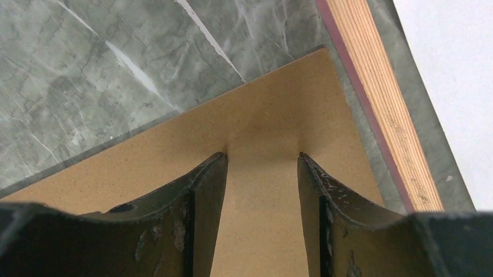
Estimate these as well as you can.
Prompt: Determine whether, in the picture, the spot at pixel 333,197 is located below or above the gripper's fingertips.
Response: below

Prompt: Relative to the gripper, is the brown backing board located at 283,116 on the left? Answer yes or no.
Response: no

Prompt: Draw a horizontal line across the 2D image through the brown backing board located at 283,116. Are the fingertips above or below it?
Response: below

